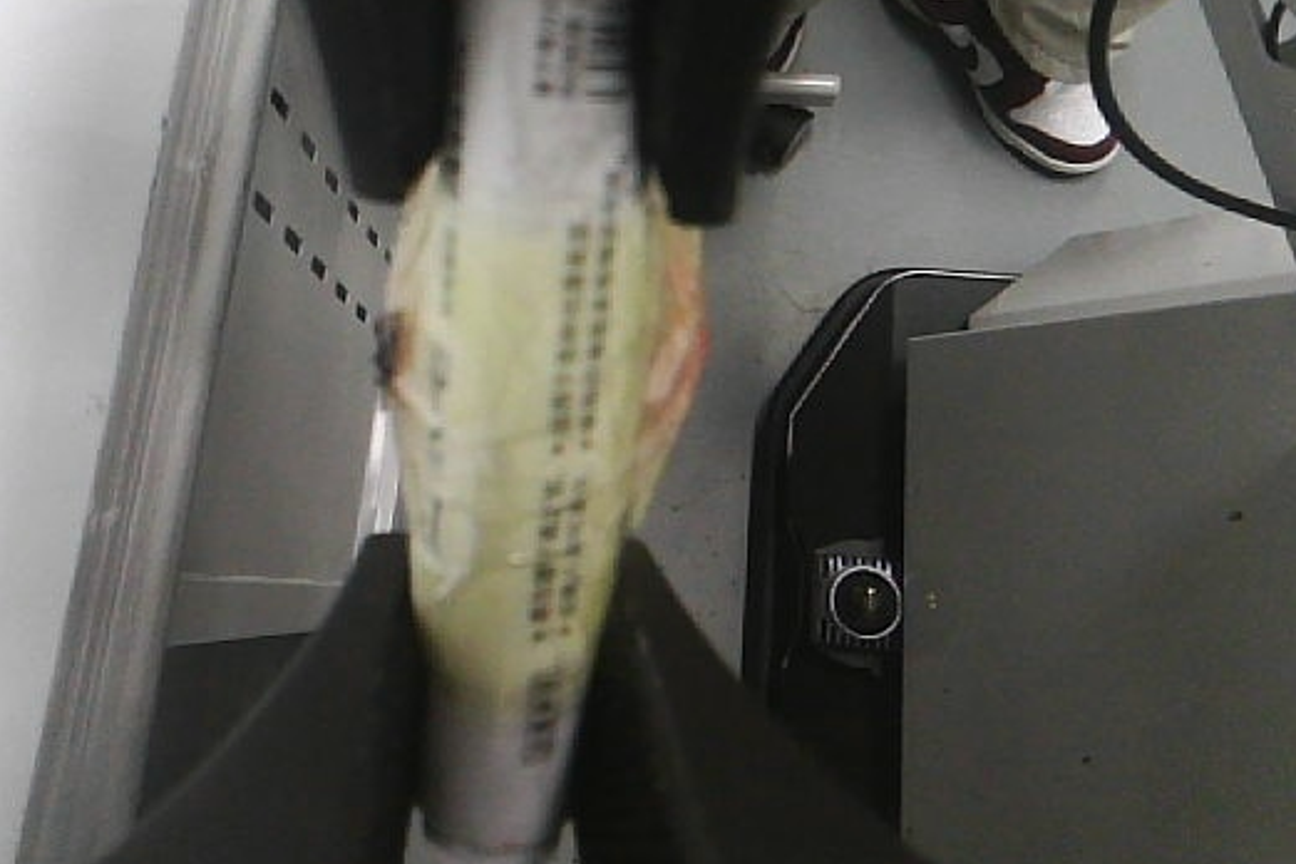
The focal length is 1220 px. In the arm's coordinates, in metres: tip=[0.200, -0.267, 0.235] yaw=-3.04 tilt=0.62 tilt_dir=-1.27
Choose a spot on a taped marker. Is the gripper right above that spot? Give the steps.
Taped marker: at (544, 358)
Going straight down, the gripper lands at: (503, 628)
Offset right in the picture ≈ 0.007 m
Offset up in the picture ≈ 0.018 m
Picture right, in the arm's axes = (cos(yaw), sin(yaw)) = (cos(-3.04), sin(-3.04)) = (-0.995, -0.101)
Picture up, in the arm's axes = (-sin(yaw), cos(yaw)) = (0.101, -0.995)
Move = offset right × picture right + offset up × picture up = 0.007 × (-0.995, -0.101) + 0.018 × (0.101, -0.995) = (-0.005, -0.019) m
Target = tip + move = (0.200, -0.267) + (-0.005, -0.019) = (0.195, -0.286) m
Distance to move = √((-0.005)² + (-0.019)²) = 0.01965 m
Lined up (within 0.02 m)? 0.01965 < 0.02, so yes
